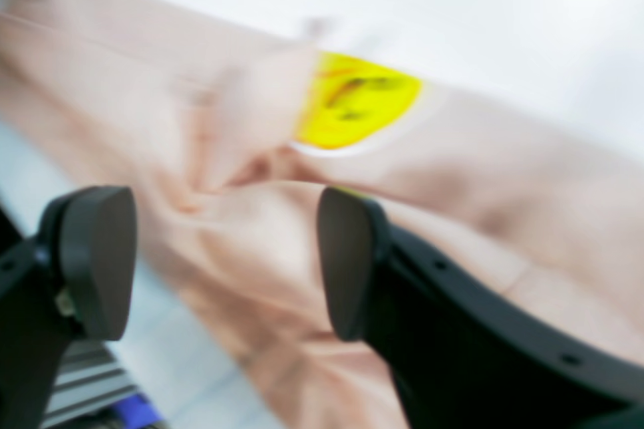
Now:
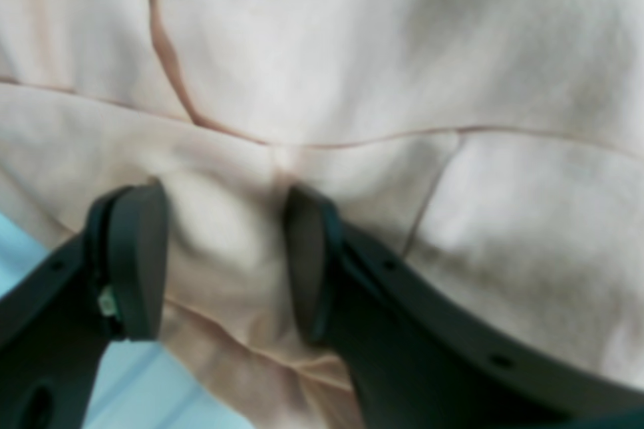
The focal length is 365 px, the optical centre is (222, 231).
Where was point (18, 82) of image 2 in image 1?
[199, 186]
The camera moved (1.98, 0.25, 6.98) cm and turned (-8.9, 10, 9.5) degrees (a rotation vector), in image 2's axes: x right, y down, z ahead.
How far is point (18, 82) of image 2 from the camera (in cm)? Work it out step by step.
Same point in image 1: (199, 186)
Lens distortion: small
With the camera's turn undone = (199, 186) rotated by (8.9, -10, -9.5) degrees = (119, 135)
Disparity in x = 119 − 18 = 101 px
Pixels from centre = 119 − 222 = -103 px
Depth = (focal length × move right − pixels from centre × move ahead) / disparity = (365 × 1.98 − (-103) × 6.98) / 101 = (722.7 − (-718.94)) / 101 = 1441.64 / 101 = 14.3 cm
